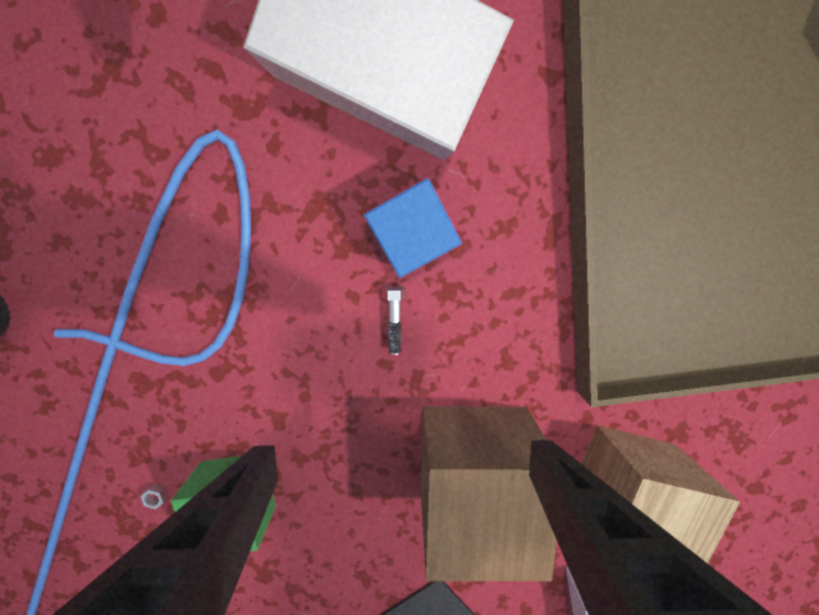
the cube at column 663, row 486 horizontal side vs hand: right
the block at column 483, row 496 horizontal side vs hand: right
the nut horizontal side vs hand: left
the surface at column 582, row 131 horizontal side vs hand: right
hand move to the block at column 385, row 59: 5 millimeters to the left, 106 millimeters up, 59 millimeters forward
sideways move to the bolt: 3 millimeters to the left
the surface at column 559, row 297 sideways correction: 72 millimeters to the right
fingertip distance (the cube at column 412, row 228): 85 millimeters
